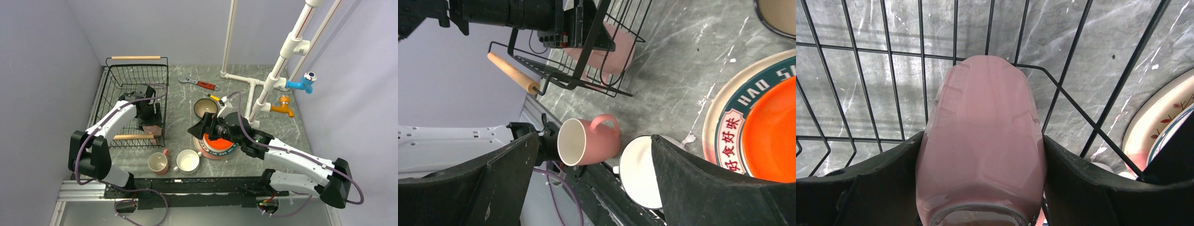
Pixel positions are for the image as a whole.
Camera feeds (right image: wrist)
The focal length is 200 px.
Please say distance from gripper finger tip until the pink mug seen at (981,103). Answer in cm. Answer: 4.2 centimetres.
